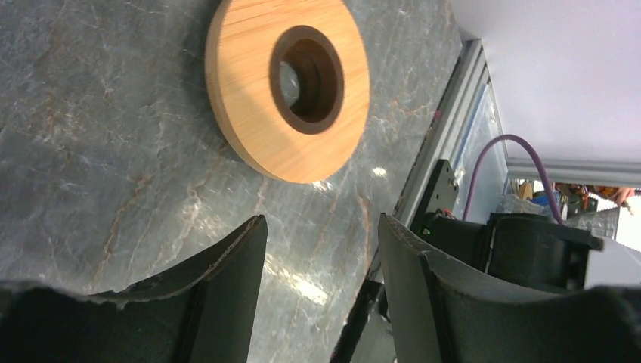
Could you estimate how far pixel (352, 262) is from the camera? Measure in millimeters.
Maybe 286 millimeters.
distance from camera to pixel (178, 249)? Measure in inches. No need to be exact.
Roughly 7 inches.
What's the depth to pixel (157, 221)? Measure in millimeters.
It's roughly 159 millimeters from the lens.
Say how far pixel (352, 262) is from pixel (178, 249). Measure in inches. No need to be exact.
Around 6 inches, point to point.
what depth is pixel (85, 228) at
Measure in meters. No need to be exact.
Around 0.14 meters.
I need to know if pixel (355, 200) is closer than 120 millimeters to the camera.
no
